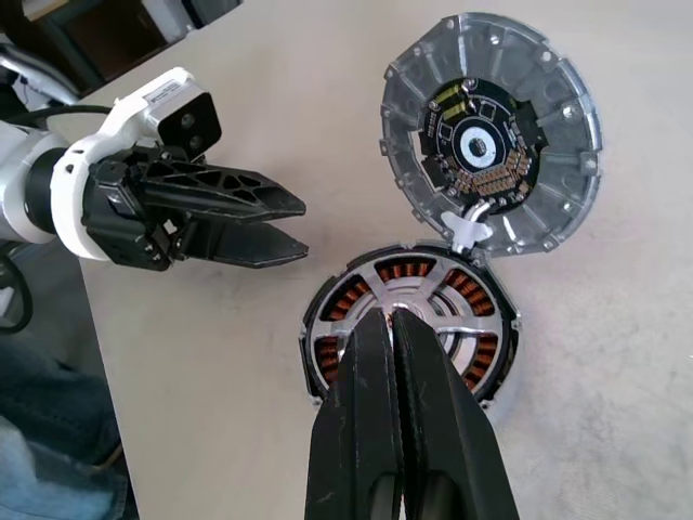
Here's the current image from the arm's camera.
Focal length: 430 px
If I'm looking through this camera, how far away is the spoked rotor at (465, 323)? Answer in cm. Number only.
16.4
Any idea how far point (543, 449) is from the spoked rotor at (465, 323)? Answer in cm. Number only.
5.4
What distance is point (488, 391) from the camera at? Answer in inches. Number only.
6.1
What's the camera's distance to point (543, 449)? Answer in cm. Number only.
15.7
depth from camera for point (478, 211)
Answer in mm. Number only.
163
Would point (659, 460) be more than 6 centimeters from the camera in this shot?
yes
